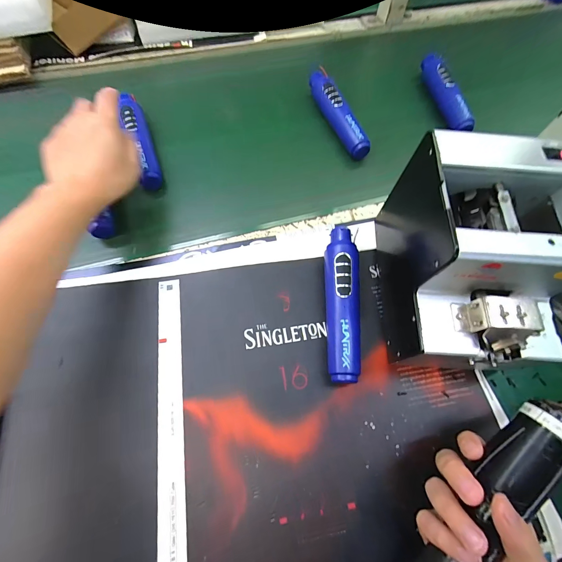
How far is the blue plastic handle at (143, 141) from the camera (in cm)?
42.3
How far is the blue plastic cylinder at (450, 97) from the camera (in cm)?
49.0
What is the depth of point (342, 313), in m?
0.306
